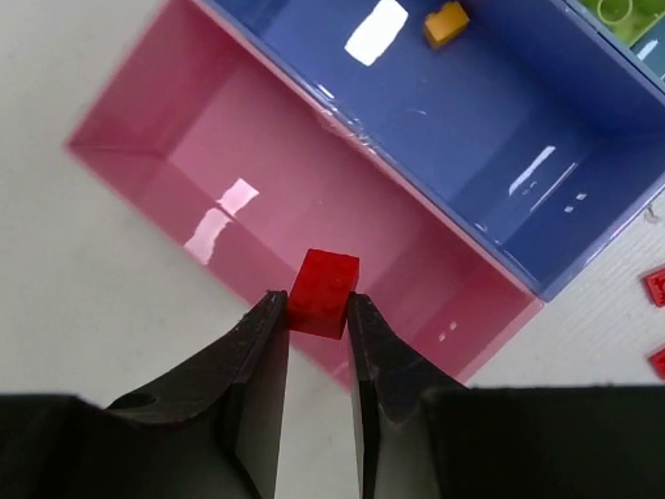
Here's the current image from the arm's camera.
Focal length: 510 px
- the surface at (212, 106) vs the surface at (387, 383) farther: the surface at (212, 106)
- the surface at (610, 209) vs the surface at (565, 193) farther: the surface at (565, 193)
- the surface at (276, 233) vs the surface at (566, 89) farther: the surface at (276, 233)
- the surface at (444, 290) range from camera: 24.8 centimeters
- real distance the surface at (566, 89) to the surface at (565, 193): 4.4 centimeters
